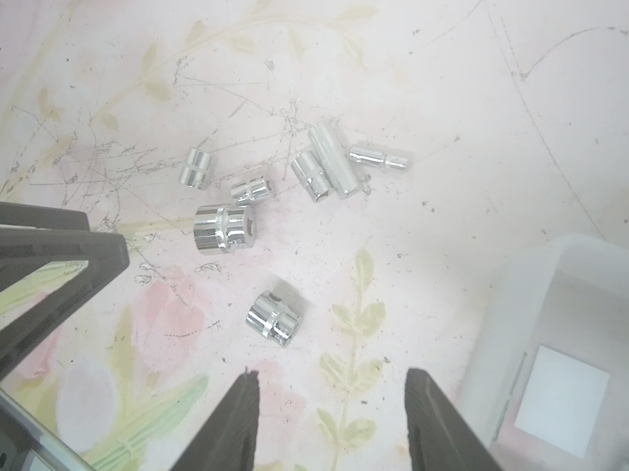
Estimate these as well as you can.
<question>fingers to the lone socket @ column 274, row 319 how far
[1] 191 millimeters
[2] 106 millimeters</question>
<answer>2</answer>
